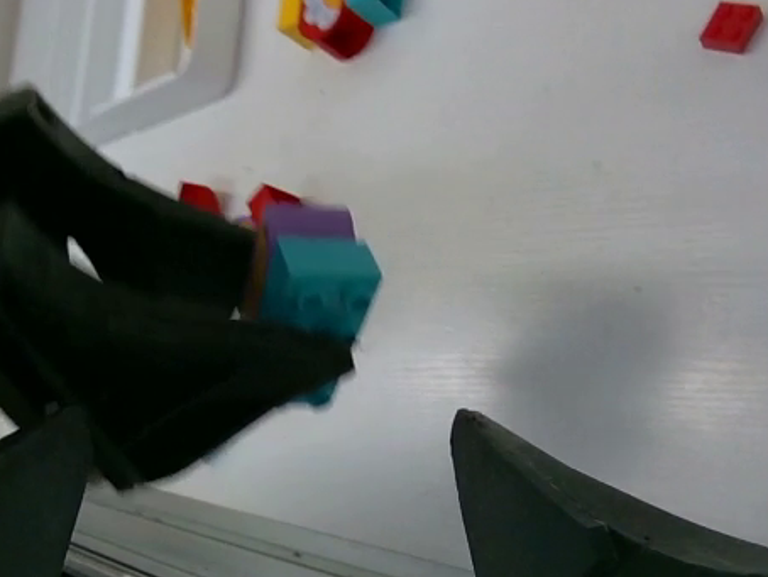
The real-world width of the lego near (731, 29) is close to 0.7 in.
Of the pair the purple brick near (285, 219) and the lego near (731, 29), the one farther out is the lego.
